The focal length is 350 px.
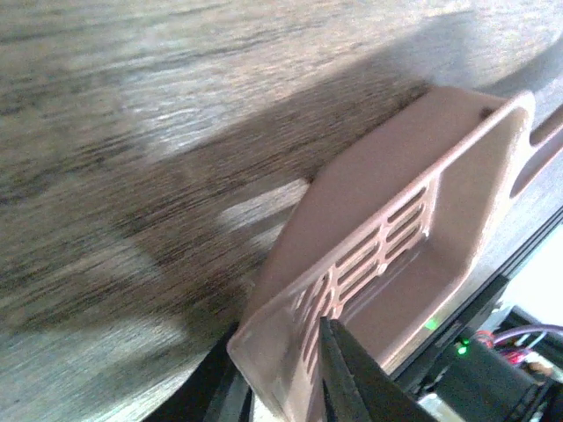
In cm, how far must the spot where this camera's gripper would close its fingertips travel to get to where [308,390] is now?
1.9

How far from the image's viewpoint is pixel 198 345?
0.281 feet

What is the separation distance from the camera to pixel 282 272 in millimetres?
76

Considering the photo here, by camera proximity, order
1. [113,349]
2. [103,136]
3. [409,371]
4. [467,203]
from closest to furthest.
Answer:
[103,136] → [113,349] → [467,203] → [409,371]

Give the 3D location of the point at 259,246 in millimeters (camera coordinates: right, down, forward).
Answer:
(-6, 8, 81)

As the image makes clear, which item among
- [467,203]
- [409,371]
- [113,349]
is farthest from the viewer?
[409,371]

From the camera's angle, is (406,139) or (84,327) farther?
(406,139)

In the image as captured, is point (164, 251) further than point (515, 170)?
No

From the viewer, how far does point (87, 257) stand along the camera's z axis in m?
0.06

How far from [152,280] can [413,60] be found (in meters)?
0.08

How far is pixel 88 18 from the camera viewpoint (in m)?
0.04

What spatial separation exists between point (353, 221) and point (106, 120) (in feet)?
0.16

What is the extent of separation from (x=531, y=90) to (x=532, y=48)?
0.03 m

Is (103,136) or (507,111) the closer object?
(103,136)

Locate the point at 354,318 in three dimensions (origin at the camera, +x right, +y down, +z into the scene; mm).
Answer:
(26, 39, 129)

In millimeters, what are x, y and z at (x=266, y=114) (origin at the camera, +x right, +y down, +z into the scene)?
(-3, -18, 63)

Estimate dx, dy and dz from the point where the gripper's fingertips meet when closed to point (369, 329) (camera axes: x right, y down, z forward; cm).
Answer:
(3.1, 0.8, 3.2)

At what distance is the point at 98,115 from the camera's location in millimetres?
46

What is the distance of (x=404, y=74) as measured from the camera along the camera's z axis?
0.272ft

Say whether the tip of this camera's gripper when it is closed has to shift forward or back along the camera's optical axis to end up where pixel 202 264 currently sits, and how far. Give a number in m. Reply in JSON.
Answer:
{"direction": "back", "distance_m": 0.023}

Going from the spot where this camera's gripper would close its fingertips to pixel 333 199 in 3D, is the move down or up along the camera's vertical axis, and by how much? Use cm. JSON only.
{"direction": "up", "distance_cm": 3.8}

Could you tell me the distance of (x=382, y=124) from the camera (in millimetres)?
87

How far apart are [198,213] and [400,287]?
3.98 inches

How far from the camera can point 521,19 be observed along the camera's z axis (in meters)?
0.11

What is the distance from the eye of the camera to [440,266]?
0.468ft

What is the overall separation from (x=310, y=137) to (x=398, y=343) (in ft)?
0.30
